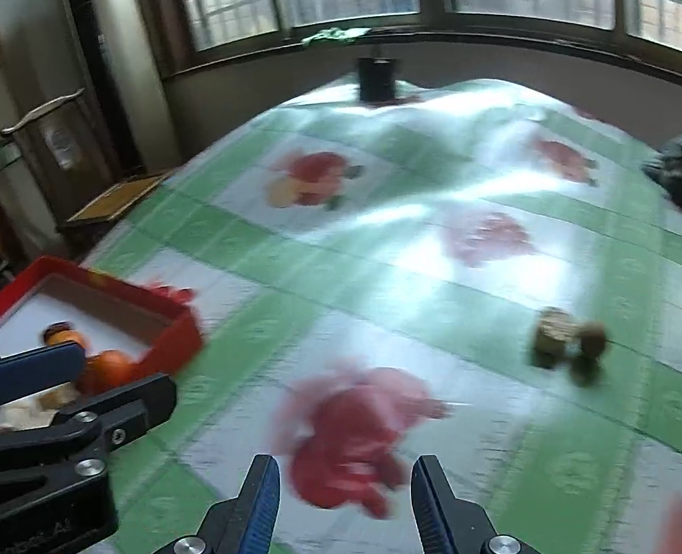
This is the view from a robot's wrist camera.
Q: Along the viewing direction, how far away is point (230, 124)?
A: 1.81 m
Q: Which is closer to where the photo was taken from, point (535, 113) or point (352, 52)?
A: Point (535, 113)
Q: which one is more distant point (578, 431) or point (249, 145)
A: Point (249, 145)
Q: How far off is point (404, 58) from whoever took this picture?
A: 1.28 m
